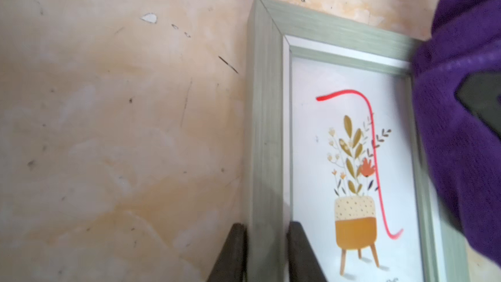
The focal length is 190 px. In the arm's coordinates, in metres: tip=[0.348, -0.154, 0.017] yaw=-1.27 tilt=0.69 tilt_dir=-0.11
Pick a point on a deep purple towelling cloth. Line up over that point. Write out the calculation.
Deep purple towelling cloth: pixel (485, 21)
Spot straight below the gripper: (262, 232)
Error right in the picture: about 0.099 m
Error up in the picture: about 0.095 m
Picture right, in the arm's axes = (cos(yaw), sin(yaw)) = (cos(-1.27), sin(-1.27)) = (0.296, -0.955)
Picture up, in the arm's axes = (-sin(yaw), cos(yaw)) = (0.955, 0.296)
Move = error right * picture right + error up * picture up = 0.099 * (0.296, -0.955) + 0.095 * (0.955, 0.296) = (0.120, -0.066) m
Target = tip + move = (0.348, -0.154) + (0.120, -0.066) = (0.468, -0.220) m
Length of the move = sqrt(0.120^2 + (-0.066)^2) = 0.137 m
Already lined up (within 0.02 m)? 0.137 >= 0.02, so no
